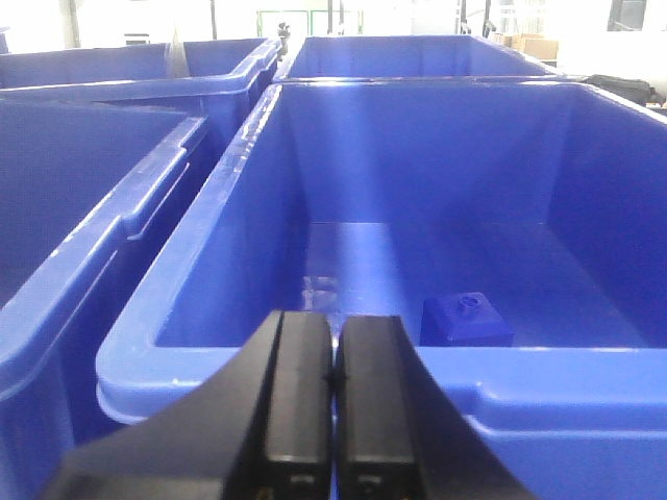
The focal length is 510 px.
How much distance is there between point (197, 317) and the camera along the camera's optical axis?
8.77 inches

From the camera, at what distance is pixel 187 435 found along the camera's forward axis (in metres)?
0.067

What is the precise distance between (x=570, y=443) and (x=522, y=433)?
14 mm

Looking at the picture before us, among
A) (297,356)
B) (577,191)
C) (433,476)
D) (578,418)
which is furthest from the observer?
(577,191)

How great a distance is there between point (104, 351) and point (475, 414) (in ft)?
0.383

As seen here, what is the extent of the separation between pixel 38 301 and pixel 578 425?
0.190 metres

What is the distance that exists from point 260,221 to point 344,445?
0.315 meters

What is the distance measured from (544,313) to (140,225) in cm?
35.8

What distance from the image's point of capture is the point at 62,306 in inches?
7.96

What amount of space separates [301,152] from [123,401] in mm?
461

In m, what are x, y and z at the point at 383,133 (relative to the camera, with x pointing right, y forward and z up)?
(0.070, 0.584, 0.106)

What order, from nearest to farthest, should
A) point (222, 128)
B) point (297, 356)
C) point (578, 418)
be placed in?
point (297, 356) → point (578, 418) → point (222, 128)

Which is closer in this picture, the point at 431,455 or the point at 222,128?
the point at 431,455

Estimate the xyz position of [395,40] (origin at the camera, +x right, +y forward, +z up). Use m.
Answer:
(0.147, 1.016, 0.369)

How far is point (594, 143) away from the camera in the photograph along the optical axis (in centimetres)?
51.6

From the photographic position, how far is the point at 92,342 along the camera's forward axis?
0.229 m

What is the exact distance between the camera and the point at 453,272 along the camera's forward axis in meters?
0.525

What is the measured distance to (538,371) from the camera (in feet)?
0.500

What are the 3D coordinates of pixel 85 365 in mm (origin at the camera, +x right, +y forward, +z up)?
(-102, 224, -60)

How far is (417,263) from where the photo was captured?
0.540m

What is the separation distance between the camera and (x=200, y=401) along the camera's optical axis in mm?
79

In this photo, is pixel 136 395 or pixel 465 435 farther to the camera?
pixel 136 395
